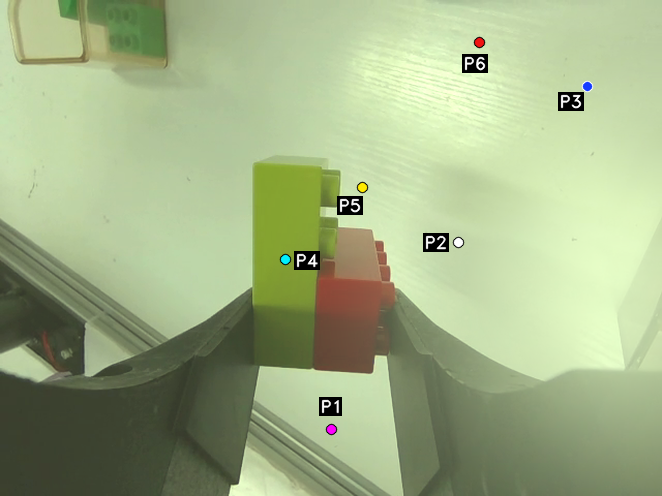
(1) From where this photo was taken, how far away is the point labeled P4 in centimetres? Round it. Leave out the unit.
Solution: 12
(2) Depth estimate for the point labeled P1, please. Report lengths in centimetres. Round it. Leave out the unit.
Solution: 31
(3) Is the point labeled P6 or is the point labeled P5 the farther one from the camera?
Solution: point labeled P5
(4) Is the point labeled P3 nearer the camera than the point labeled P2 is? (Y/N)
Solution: Y
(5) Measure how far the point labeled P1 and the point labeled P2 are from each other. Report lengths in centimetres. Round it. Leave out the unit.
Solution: 18
